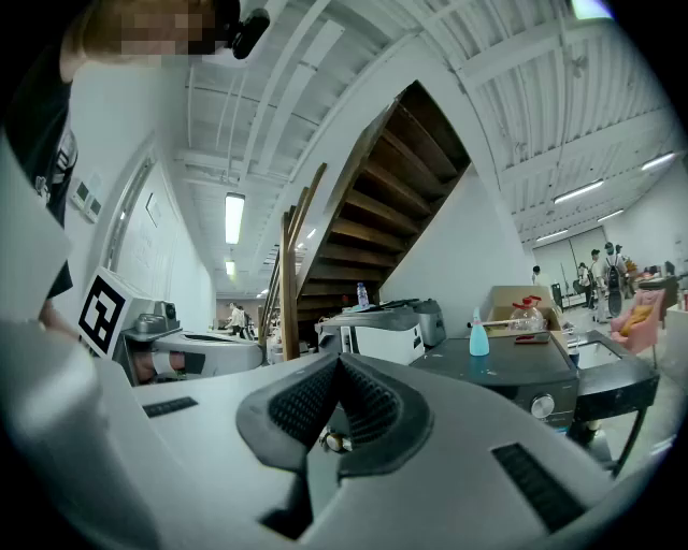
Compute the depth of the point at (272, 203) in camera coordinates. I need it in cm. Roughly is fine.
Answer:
207 cm
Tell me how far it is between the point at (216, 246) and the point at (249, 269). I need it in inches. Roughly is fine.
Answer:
57 in
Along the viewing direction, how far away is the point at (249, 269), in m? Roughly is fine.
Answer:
4.19 m
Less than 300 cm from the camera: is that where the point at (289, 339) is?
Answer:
Yes
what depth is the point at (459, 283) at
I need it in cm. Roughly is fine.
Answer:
161 cm
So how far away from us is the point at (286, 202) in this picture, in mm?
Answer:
1827 mm
